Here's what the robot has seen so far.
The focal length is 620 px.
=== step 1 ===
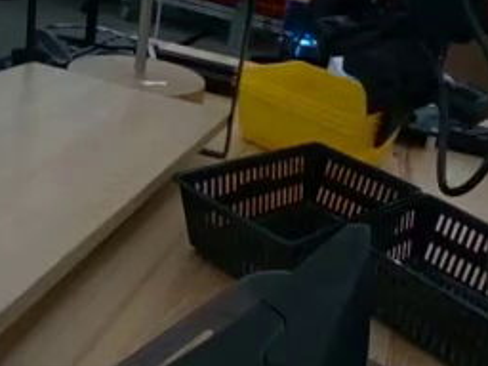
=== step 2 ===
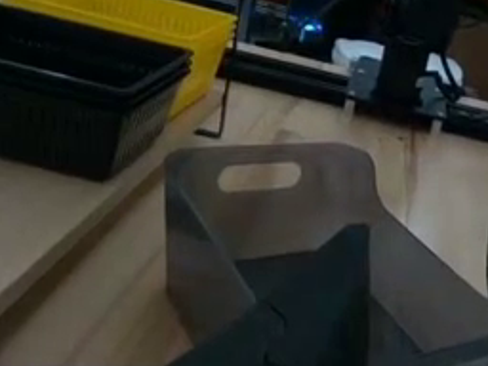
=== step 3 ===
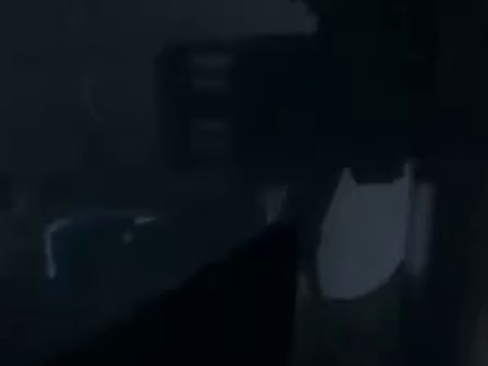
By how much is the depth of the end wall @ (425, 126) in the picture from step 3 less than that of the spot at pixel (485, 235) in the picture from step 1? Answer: 28.2 cm.
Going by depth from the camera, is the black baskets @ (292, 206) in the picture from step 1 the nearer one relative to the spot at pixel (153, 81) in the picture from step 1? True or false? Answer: True.
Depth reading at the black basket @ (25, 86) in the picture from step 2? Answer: 37.5 cm.
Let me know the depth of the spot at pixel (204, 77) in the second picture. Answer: 55.1 cm.
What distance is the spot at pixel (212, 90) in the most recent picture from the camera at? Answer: 16.4 cm.
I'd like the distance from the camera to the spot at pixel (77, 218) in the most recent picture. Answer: 17.9 cm.
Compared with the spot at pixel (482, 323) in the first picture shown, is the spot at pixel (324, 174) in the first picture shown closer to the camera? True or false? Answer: False.
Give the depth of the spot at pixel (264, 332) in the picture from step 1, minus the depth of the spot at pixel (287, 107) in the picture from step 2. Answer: -63.7 cm.
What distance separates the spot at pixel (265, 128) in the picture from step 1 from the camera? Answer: 64.7 cm.
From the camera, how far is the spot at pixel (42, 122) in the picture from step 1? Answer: 51.6 cm.
